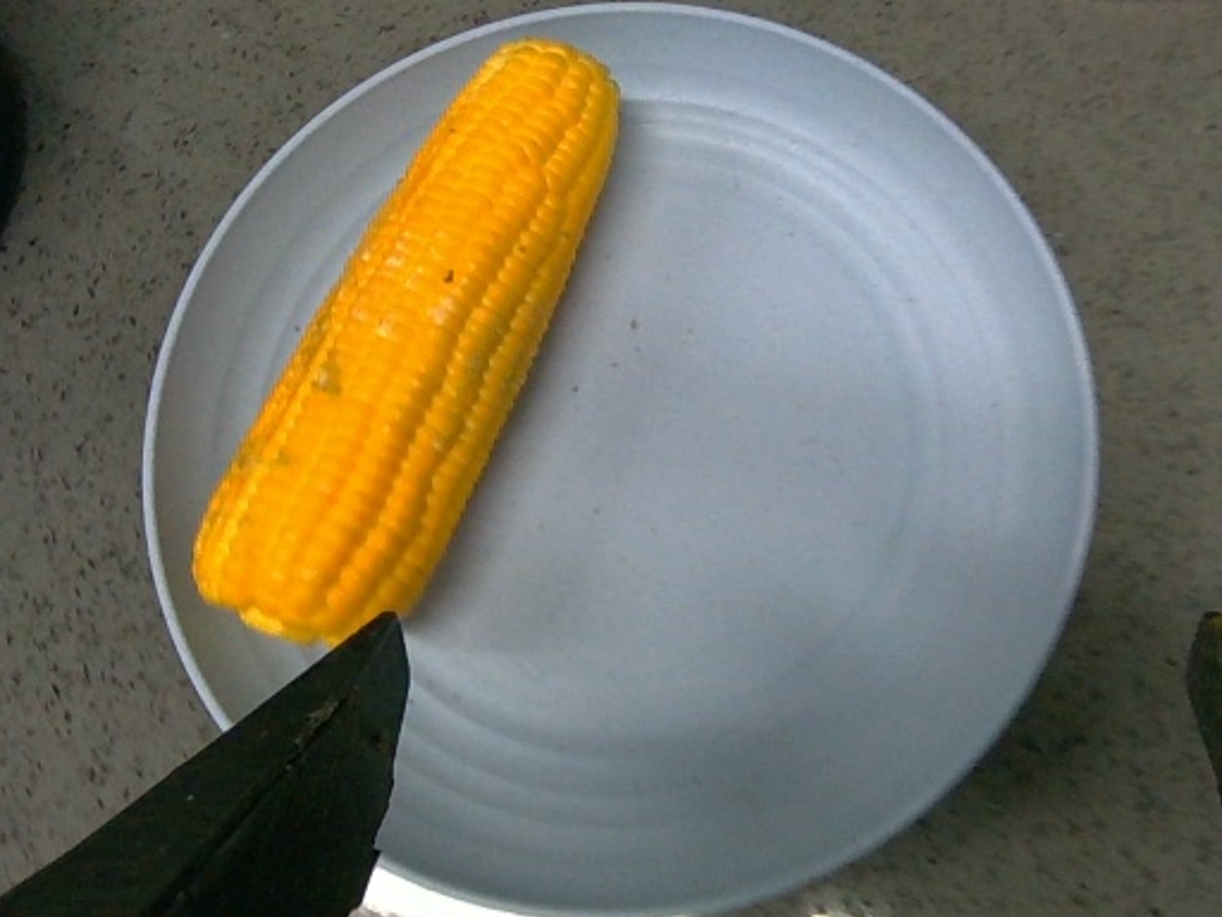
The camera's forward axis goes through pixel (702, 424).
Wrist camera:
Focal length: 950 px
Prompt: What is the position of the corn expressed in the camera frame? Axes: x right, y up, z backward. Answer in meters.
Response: (-0.076, -0.016, -0.199)

